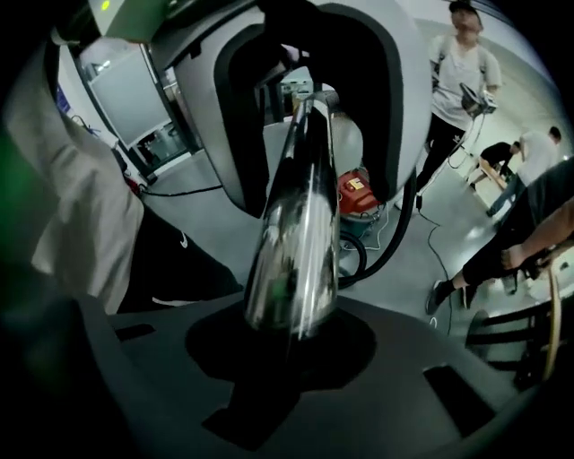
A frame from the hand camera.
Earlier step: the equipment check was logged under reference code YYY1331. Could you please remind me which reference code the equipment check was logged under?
Reference code YYY1331

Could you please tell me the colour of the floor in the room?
The floor is grey.

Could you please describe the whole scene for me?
This is a wide-angle view of an indoor workspace, with a shiny metallic cylinder and grey-and-black equipment in the foreground. Several people are around the room, including one standing in a cap and light T-shirt and others near the right side. A red machine and some dark cables are on the floor in the background.

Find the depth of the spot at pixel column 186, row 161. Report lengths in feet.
6.2 ft

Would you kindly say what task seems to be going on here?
Possibly testing or demonstrating robotic equipment

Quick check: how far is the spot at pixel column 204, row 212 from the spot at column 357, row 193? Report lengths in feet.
4.3 ft

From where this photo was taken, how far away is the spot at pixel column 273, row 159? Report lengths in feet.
5.4 ft

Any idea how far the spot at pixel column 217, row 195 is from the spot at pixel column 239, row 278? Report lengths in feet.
3.0 ft

